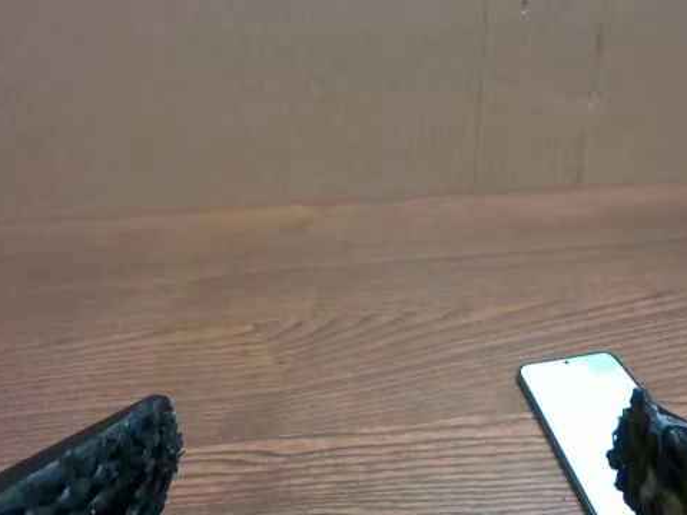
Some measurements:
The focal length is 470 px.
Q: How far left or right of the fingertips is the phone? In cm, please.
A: 11.8 cm to the right.
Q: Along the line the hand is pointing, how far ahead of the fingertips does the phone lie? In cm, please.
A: 17.5 cm.
